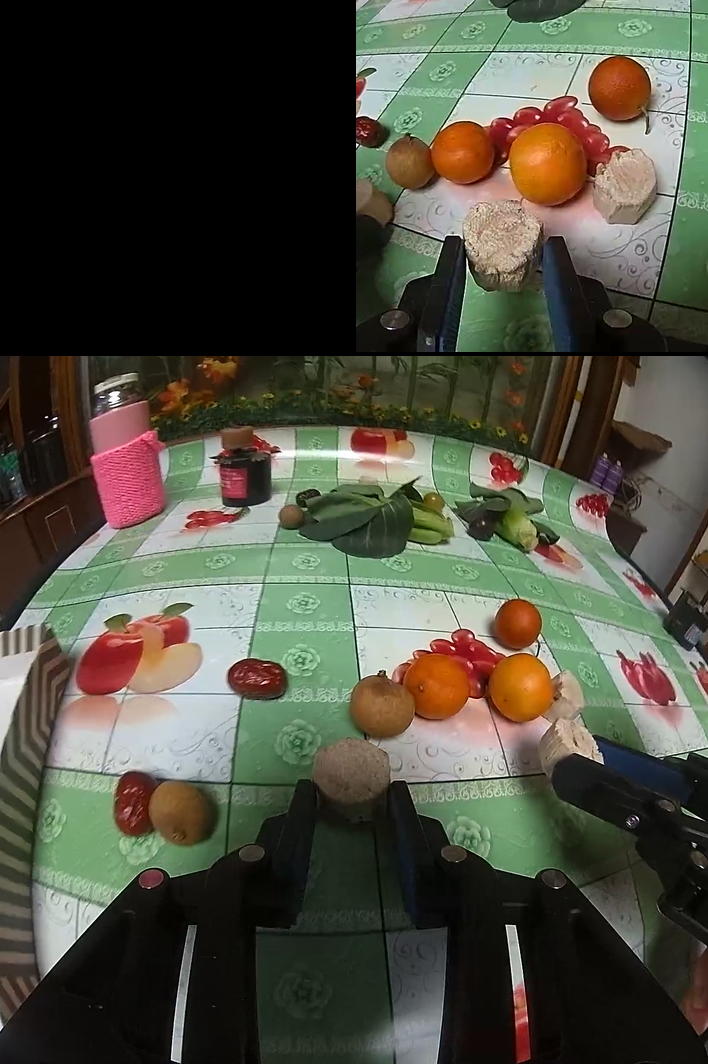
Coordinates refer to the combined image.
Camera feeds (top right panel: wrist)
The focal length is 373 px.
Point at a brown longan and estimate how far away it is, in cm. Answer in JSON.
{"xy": [410, 162], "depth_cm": 18.2}
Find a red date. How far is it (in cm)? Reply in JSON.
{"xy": [365, 132], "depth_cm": 22.3}
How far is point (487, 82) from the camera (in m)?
0.237
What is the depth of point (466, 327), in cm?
13.9
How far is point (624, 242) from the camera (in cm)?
14.2
